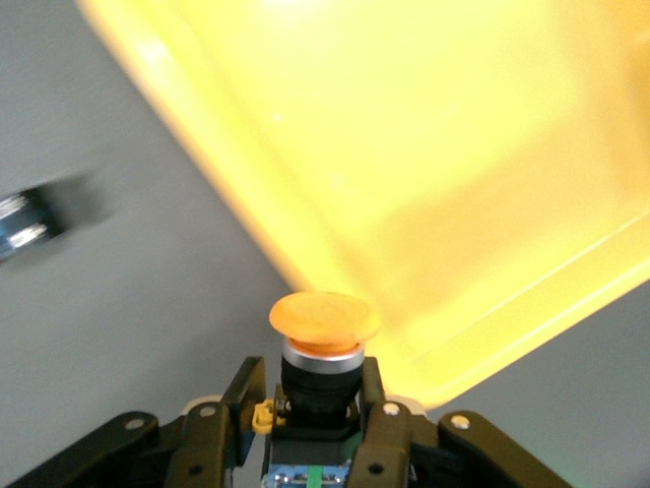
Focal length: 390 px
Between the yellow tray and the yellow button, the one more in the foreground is the yellow button.
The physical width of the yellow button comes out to four centimetres.
